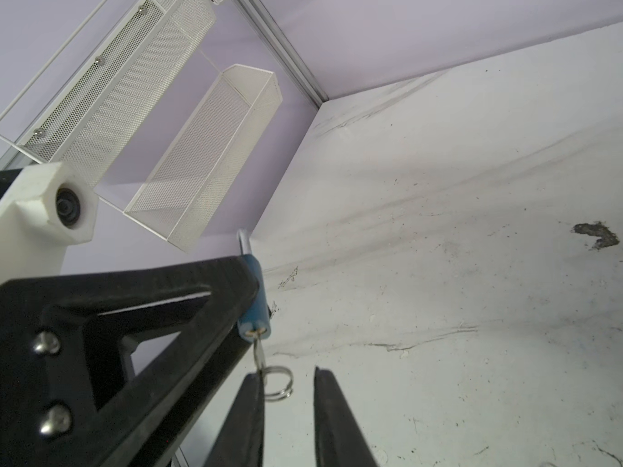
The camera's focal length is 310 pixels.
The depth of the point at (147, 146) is 20.7 inches.
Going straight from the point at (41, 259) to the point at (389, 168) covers 18.0 inches.
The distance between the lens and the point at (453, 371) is 12.5 inches.
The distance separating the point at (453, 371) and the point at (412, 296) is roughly 3.3 inches.
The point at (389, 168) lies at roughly 19.7 inches from the camera.
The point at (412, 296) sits 14.9 inches from the camera.
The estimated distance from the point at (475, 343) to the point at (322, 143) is 18.3 inches.
